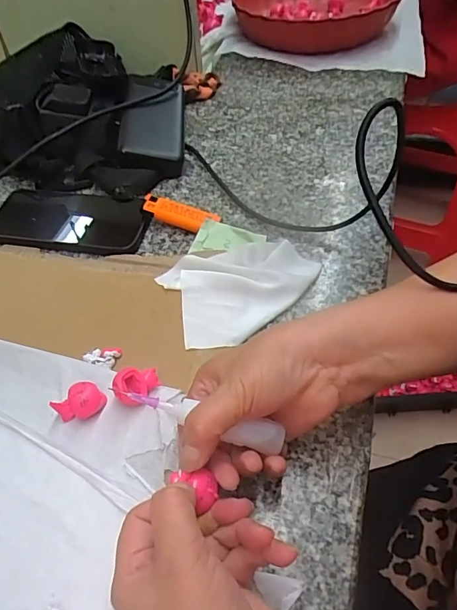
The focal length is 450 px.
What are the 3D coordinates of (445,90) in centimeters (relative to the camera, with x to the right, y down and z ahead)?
(45.9, -45.4, 102.5)

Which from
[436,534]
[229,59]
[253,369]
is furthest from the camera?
[229,59]

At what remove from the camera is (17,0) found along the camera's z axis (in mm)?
654

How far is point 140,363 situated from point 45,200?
25.2 cm

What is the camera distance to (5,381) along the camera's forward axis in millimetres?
321

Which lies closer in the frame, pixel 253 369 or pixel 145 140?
pixel 253 369

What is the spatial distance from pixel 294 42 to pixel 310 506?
66.4cm

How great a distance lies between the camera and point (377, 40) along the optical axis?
70.8cm

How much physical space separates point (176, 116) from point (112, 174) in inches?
4.89

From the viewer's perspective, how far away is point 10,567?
0.239 meters

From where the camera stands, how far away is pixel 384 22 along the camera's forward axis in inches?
27.67

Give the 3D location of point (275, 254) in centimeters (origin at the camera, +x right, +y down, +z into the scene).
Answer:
(4.1, -4.5, 41.2)

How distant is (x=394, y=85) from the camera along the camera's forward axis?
2.065ft

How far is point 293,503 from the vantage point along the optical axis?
0.904ft

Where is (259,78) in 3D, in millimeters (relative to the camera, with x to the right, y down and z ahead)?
(43, -324, 678)

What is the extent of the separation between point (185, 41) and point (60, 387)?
505 millimetres

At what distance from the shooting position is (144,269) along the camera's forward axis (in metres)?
0.418

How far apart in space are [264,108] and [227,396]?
1.599 ft

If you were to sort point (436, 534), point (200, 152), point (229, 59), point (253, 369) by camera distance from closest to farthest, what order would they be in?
point (253, 369) < point (436, 534) < point (200, 152) < point (229, 59)

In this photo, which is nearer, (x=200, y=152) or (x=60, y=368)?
(x=60, y=368)

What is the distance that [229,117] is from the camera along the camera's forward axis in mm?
606

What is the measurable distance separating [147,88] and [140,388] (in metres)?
0.424

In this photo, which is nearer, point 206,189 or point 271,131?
point 206,189
